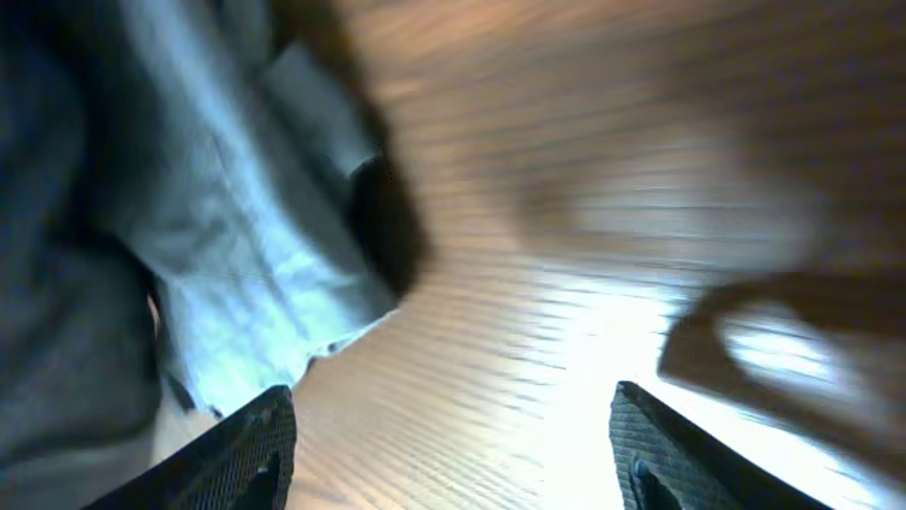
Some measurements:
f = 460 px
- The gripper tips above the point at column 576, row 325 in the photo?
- No.
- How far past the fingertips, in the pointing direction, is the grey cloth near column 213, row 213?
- 81 millimetres.
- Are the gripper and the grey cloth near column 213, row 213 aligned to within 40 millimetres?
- No.
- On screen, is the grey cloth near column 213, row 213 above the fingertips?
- Yes.
